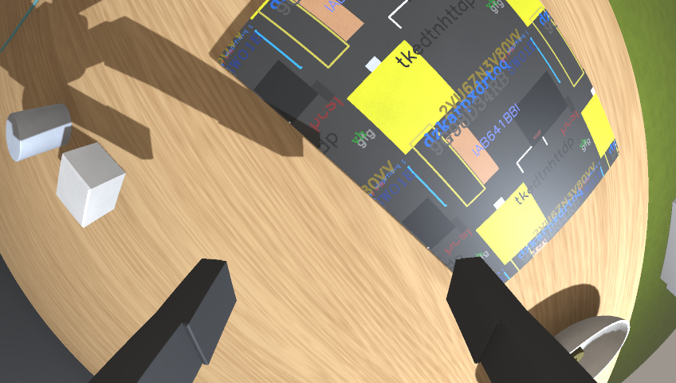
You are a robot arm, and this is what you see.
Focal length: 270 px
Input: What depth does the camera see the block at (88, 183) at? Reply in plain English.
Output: The distance between the lens and the block at (88, 183) is 11.6 centimeters.
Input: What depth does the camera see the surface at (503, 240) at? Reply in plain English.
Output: The distance between the lens and the surface at (503, 240) is 14.3 centimeters.
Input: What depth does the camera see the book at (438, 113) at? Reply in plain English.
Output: The distance between the lens and the book at (438, 113) is 12.1 centimeters.
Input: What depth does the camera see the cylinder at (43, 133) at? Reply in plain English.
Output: The distance between the lens and the cylinder at (43, 133) is 11.0 centimeters.
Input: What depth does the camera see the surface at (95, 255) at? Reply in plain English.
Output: The distance between the lens and the surface at (95, 255) is 17.7 centimeters.
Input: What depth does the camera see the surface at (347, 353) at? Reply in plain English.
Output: The distance between the lens and the surface at (347, 353) is 19.1 centimeters.
